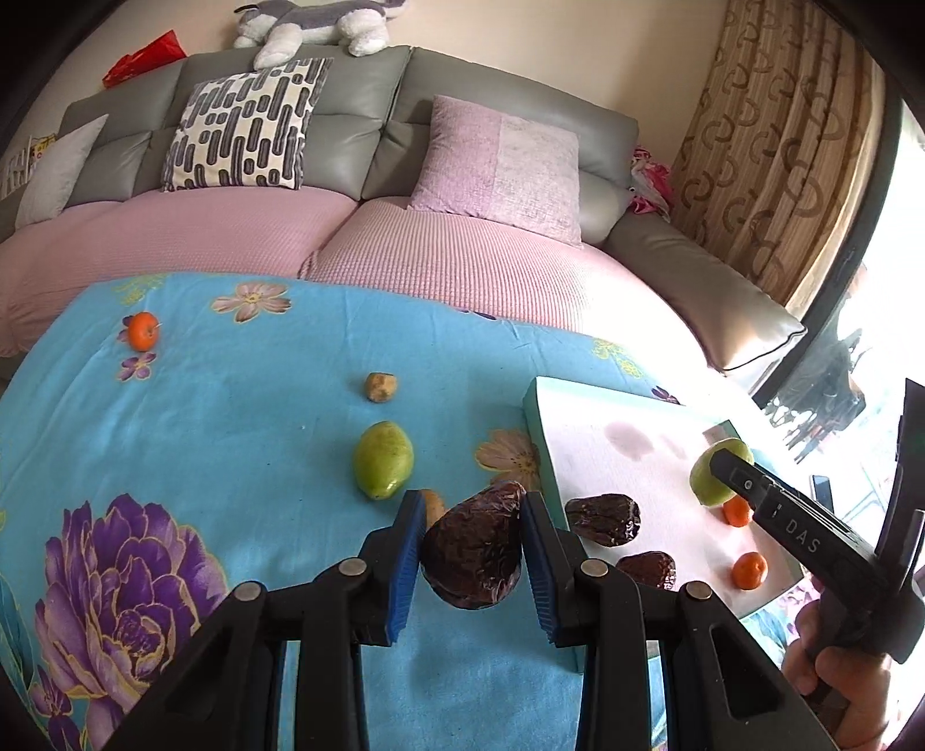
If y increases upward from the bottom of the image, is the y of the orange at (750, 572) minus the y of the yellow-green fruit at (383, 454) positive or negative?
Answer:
negative
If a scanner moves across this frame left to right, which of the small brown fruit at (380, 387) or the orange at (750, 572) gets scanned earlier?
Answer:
the small brown fruit
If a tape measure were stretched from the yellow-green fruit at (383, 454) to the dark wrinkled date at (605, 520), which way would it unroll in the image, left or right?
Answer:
right
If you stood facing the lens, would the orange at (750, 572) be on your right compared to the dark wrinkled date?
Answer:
no
